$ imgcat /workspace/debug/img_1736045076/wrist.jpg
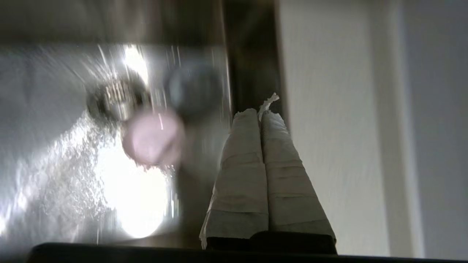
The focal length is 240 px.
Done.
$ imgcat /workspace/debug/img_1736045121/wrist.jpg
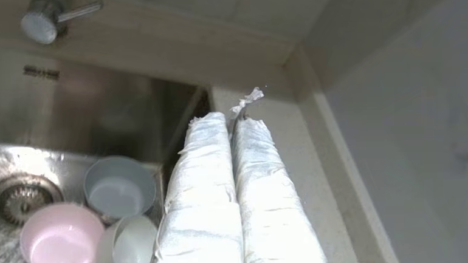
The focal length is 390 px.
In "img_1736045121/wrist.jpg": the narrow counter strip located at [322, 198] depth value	56.1 cm
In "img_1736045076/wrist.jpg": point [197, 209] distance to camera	49.0 cm
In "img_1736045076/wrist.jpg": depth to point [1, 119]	40.2 cm
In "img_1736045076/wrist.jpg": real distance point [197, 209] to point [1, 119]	38.4 cm
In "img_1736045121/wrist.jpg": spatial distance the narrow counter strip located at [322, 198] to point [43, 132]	46.1 cm
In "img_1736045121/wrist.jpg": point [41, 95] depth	58.3 cm
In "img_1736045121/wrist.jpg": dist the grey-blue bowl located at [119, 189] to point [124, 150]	7.3 cm
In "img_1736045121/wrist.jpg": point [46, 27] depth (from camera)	47.9 cm
